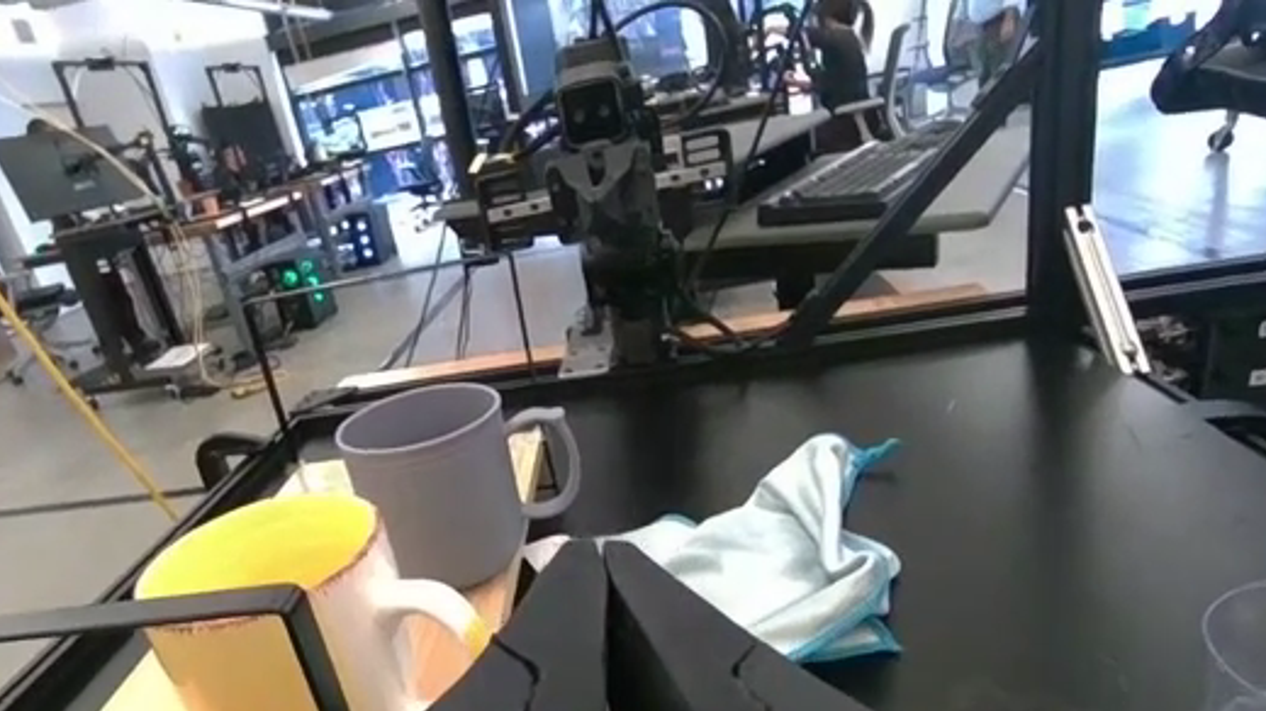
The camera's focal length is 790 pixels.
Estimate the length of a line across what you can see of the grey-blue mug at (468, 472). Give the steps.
Real span ≈ 10.6 cm
Endpoints: (433, 389), (507, 566)
Span in pixels = √((507 - 433)² + (566 - 389)²) = 192 px
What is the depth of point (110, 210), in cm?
433.3
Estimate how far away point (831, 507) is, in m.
0.44
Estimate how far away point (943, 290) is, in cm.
84.2
